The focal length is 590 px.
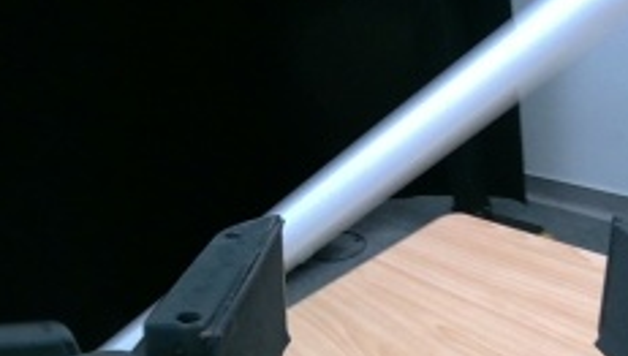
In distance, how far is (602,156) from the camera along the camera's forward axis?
1666 millimetres

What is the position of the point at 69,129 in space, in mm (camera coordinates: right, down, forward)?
(-485, -95, 1273)

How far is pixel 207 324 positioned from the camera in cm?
7.3

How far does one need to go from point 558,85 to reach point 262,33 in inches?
34.85

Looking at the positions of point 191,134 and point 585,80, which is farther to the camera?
point 585,80

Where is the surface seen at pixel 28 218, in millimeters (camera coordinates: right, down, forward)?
(-565, 85, 1265)

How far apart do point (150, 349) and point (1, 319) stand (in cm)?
137.3

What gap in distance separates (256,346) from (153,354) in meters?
0.02

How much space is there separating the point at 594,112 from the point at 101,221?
1.33 metres

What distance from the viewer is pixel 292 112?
154.3 cm

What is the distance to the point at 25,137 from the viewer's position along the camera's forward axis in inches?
48.56

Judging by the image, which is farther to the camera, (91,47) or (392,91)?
(392,91)

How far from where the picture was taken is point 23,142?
1231mm

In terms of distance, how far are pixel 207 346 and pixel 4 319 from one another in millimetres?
1378

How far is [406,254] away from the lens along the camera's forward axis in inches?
26.68

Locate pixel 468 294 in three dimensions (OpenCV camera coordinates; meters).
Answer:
(0.155, 0.116, 0.567)

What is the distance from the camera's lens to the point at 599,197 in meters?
1.72

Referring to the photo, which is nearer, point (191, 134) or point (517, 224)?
point (191, 134)

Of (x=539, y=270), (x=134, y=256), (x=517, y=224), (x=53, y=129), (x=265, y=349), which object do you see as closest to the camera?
(x=265, y=349)

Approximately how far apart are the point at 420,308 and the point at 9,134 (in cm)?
96.0

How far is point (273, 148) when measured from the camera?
5.037ft

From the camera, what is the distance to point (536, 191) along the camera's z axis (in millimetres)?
1924

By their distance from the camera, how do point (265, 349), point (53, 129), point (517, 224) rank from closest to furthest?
point (265, 349) < point (53, 129) < point (517, 224)
